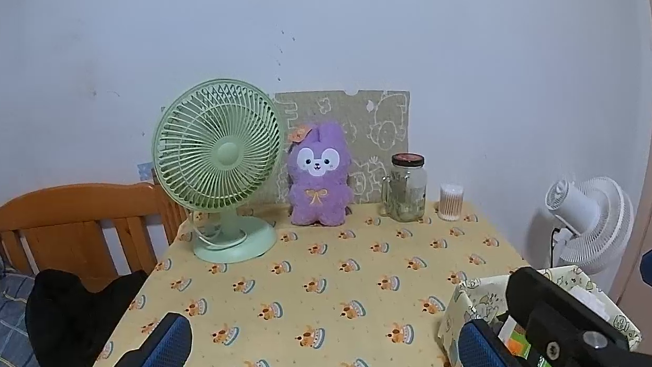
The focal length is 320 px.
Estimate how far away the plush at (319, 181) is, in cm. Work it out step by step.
True size ≈ 23.0 cm
Edge pixels: (317, 125), (322, 225)
Size in the image = √((322 - 317)² + (225 - 125)²) = 100 px
Depth = focal length × true size / size in the image = 320 × 23.0 / 100 = 73.6 cm
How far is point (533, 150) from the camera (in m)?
0.781
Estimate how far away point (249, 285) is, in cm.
52.3
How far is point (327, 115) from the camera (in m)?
0.730
